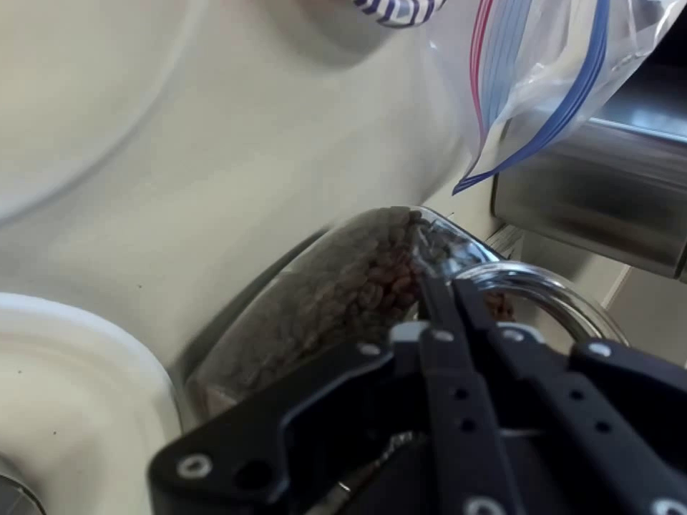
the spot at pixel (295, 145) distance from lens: 0.27 m
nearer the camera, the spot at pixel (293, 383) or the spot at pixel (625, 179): the spot at pixel (293, 383)
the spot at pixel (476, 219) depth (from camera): 0.49 m
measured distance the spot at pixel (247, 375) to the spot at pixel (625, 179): 0.36 m
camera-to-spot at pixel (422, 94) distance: 0.34 m
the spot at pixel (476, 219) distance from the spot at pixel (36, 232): 0.39 m
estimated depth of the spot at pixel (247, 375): 0.21 m
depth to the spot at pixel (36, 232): 0.18 m
